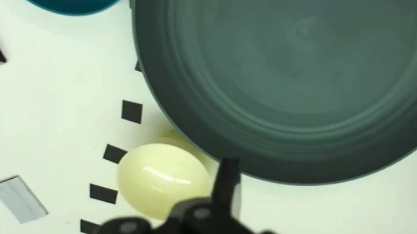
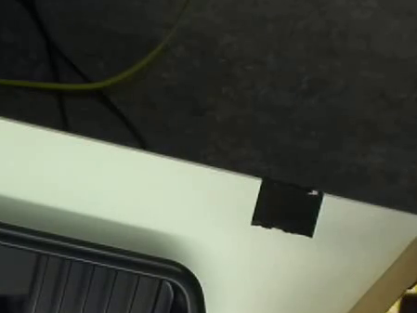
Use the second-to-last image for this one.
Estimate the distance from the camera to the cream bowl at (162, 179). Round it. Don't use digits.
forty centimetres
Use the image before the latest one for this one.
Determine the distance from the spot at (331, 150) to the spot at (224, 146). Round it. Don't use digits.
nine centimetres
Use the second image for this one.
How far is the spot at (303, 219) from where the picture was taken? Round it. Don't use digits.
fifty-three centimetres
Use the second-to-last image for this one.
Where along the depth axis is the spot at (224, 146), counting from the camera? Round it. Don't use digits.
thirty-six centimetres
